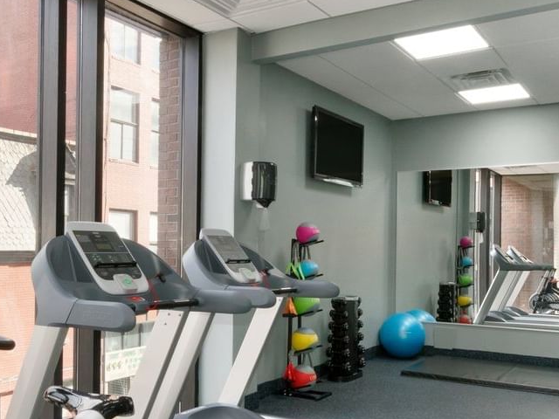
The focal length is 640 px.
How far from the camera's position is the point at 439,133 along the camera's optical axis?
7314mm

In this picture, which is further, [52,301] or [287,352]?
[287,352]

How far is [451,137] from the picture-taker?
724cm

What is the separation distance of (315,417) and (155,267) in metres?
2.30

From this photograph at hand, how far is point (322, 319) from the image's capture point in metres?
6.13

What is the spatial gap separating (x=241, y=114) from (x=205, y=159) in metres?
0.43

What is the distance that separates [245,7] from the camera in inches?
173

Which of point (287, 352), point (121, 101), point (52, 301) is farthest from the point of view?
point (287, 352)

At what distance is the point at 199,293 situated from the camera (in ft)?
9.41

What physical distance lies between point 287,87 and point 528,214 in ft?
9.75

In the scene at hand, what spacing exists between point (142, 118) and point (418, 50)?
2219 millimetres

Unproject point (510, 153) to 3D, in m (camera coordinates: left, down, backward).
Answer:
(-2.41, -0.58, -6.94)

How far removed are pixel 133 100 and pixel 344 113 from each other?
2.80m

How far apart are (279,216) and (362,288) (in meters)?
1.77

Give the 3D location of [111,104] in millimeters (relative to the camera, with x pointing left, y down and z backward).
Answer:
(1114, -687, -4165)

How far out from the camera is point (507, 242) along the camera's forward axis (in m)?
6.91

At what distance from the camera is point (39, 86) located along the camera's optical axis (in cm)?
363

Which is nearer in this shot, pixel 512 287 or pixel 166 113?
pixel 166 113

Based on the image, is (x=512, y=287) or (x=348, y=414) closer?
(x=348, y=414)

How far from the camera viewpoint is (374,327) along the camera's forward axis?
7.03 m

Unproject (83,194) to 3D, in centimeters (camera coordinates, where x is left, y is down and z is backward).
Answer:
(122, -9, -387)

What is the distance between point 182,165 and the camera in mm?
4803

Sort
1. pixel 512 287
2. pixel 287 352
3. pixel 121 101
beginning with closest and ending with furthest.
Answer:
pixel 121 101 → pixel 287 352 → pixel 512 287
